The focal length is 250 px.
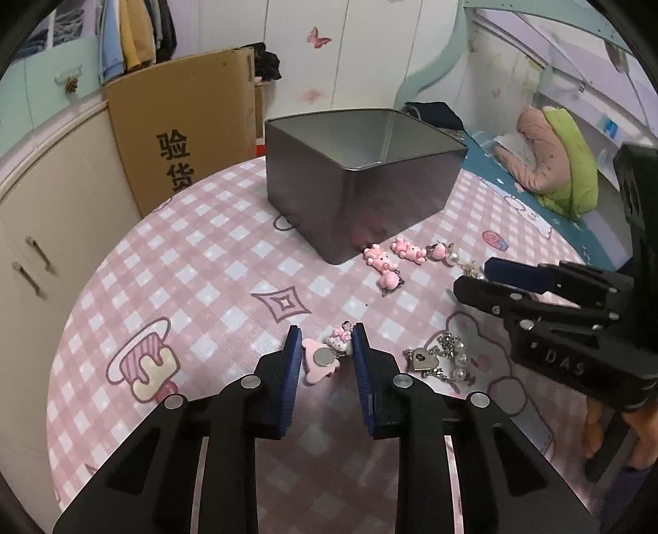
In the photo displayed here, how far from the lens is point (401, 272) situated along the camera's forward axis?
6.56 inches

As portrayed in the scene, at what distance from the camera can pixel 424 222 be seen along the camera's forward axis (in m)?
0.205

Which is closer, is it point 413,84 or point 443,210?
point 443,210

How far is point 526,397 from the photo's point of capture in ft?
0.365

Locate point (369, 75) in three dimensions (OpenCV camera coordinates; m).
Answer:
(0.250, -1.104, 1.084)

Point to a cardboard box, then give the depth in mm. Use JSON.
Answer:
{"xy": [185, 127], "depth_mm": 573}

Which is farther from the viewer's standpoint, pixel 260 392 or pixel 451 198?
pixel 451 198

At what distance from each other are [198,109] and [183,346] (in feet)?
2.342

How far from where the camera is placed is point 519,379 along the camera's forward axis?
0.392 ft

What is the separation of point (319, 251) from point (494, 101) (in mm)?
1957

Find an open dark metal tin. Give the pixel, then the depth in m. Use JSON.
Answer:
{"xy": [362, 193], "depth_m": 0.127}

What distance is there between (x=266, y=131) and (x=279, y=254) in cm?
8.8

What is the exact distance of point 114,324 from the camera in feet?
0.386

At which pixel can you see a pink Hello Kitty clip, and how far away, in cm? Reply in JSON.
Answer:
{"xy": [325, 357], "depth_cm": 12.2}

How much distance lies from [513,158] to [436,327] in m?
1.522

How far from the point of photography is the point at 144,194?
28.03 inches

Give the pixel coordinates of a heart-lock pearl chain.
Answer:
(440, 361)

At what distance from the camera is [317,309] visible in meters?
0.143

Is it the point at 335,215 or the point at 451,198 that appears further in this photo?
the point at 451,198

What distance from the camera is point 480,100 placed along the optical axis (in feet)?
3.844

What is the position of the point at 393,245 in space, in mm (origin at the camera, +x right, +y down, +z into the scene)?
(49, -20, 177)

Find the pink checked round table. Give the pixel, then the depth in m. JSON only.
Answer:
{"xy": [205, 283], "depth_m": 0.145}
